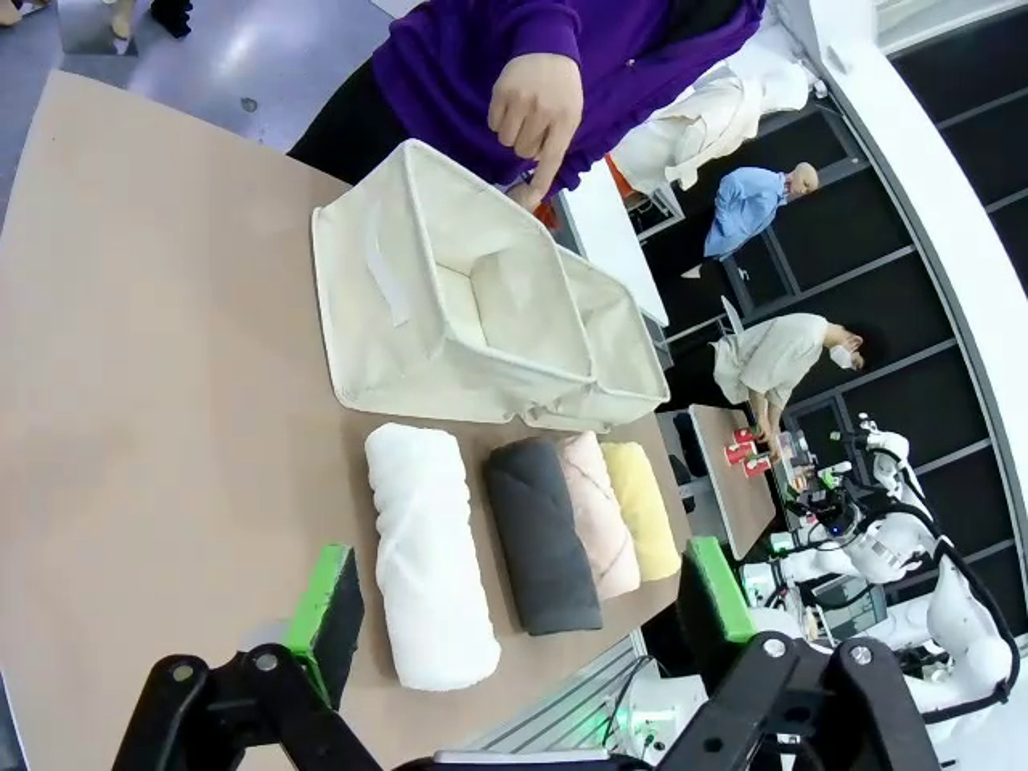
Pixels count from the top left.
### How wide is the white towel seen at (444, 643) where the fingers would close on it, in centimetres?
8.0 cm.

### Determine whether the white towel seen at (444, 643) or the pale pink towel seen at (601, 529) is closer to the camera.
The white towel.

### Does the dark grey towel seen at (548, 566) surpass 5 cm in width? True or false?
True.

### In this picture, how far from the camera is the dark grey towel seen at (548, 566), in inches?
22.6 in.

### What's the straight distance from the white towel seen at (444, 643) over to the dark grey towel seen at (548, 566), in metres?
0.191 m.

